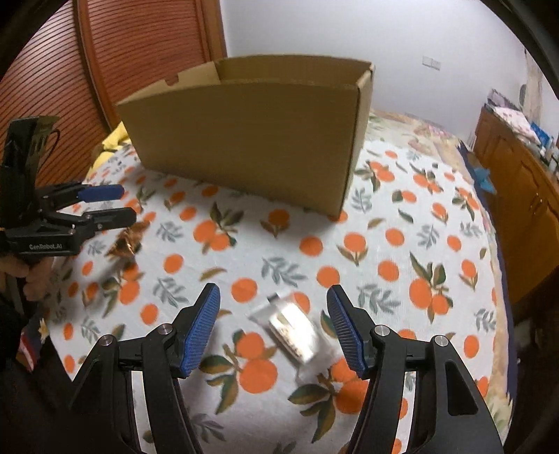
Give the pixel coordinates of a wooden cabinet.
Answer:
[524, 182]

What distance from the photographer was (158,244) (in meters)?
0.193

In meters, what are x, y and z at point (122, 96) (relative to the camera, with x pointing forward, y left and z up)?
(0.591, 0.629, 0.559)

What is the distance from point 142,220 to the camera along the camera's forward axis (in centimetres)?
21.8

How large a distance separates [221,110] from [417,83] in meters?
2.040

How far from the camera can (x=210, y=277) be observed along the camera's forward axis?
0.168m

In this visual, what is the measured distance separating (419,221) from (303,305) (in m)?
0.150

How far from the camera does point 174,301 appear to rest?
0.156 meters

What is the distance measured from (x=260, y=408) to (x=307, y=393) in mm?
32

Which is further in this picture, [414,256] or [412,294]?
[414,256]

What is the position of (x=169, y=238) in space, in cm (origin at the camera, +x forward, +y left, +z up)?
(19.8, 10.4, -0.7)

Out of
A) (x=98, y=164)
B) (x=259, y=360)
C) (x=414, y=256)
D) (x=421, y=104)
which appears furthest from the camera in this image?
(x=421, y=104)

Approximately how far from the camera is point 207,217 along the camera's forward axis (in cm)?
21.1

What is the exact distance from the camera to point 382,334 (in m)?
0.069

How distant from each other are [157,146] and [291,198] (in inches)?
7.22

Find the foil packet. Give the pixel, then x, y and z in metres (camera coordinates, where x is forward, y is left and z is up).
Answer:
[126, 243], at (0.194, 0.160, -0.013)

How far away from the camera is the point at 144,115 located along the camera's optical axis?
190 mm

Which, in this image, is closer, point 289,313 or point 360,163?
point 289,313

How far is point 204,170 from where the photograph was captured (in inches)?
9.01
